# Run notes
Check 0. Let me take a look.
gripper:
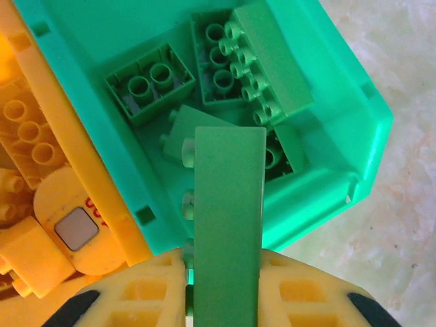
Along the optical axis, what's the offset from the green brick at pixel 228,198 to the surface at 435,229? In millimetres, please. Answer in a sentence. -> The depth gap between the green brick at pixel 228,198 and the farther surface at 435,229 is 128 mm.
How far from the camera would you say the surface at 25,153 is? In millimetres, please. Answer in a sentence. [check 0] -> Seen from the camera, the surface at 25,153 lies at a depth of 161 mm.
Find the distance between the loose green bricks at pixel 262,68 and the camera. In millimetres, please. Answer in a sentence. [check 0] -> By my estimate, the loose green bricks at pixel 262,68 are 140 mm from the camera.
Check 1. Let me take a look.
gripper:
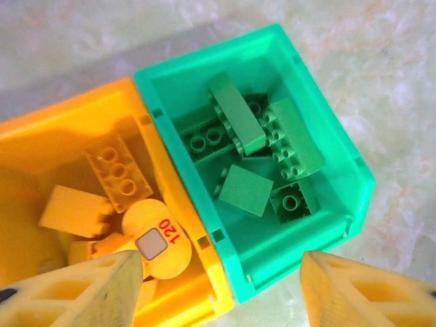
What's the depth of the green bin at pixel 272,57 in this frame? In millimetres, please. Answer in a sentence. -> Looking through the camera, the green bin at pixel 272,57 is about 218 mm away.
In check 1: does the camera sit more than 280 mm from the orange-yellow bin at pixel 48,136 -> No
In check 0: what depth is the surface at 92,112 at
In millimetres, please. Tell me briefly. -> The depth at the surface at 92,112 is 108 mm.
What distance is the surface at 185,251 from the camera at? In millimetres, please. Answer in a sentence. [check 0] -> Measured from the camera, the surface at 185,251 is 84 mm away.
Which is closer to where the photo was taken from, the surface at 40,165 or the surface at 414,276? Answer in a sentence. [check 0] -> Of the surface at 414,276 and the surface at 40,165, the one nearer the lens is the surface at 40,165.
